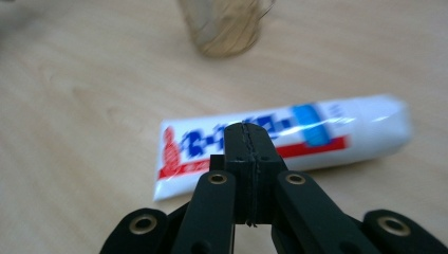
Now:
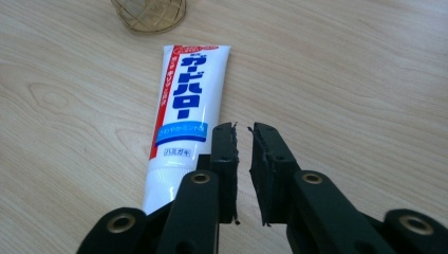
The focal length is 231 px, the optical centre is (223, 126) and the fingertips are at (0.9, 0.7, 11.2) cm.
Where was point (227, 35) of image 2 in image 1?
[303, 58]
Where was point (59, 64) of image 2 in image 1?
[135, 89]
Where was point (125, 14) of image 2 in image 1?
[198, 40]
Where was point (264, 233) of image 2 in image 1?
out of view
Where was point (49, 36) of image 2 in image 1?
[126, 64]
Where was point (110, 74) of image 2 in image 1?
[181, 101]
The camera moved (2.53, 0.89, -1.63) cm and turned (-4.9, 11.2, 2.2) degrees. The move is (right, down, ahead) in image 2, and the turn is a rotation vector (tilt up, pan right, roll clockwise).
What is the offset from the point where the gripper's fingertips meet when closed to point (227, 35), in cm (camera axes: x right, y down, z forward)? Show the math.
In image 1: (303, 58)
Lens distortion: small
Without the rotation = (303, 58) rotated by (4.9, -11.2, -2.2) degrees = (254, 37)
Shift in x = 254 - 227 = 27 px
Pixels from centre = 254 - 223 = 31 px
Depth = (focal length × move right - pixels from centre × move ahead) / shift = (231 × 2.53 - 31 × (-1.63)) / 27 = (584.43 - (-50.53)) / 27 = 634.96 / 27 = 23.5 cm
Right of the camera = (x - centre x) × depth / focal length = (227 - 223) × 23.5 / 231 = 0.4 cm
Down from the camera = (y - centre y) × depth / focal length = (35 - 126) × 23.5 / 231 = -9.3 cm
Offset = (right, down, depth) - fingertips = (0.4, -9.3, 23.5) - (0.9, 0.7, 11.2) = (-0.5, -10.0, 12.3) cm
If I closed now, would that point be between the fingertips? no
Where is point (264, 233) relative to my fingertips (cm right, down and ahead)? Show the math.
In image 1: out of view, so can't triangulate
Depth ≈ 14.4 cm
Right of the camera = (x - centre x) × depth / focal length = (264 - 223) × 14.4 / 231 = 2.6 cm
Down from the camera = (y - centre y) × depth / focal length = (233 - 126) × 14.4 / 231 = 6.7 cm
Offset = (right, down, depth) - fingertips = (2.6, 6.7, 14.4) - (0.9, 0.7, 11.2) = (1.7, 6.0, 3.2) cm
If I closed now, would that point be between the fingertips? no
